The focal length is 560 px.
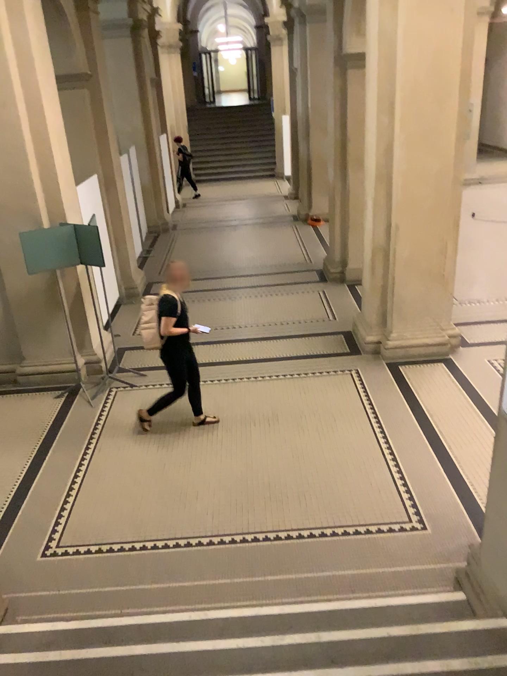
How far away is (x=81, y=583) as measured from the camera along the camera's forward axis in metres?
3.71

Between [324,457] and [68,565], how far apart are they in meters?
2.16

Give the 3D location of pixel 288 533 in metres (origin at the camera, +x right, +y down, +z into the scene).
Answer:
(0.25, 1.45, 4.01)

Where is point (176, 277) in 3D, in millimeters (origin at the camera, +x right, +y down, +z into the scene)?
(-647, -457, 4812)

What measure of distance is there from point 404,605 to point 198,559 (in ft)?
4.55

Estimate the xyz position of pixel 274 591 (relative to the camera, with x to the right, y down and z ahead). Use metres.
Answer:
(0.14, 1.62, 3.49)

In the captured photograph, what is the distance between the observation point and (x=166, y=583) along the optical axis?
3.65 meters

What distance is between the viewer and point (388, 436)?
498cm

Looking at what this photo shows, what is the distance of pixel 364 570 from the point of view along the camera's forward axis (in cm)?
365

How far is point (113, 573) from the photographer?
3.77 m

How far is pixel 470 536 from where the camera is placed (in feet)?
12.7

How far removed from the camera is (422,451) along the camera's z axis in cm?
475

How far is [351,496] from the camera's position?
431 centimetres

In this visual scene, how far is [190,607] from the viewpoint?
3352 millimetres

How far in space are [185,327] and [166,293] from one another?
332 mm

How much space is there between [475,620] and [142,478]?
270 centimetres

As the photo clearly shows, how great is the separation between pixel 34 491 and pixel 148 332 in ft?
5.19
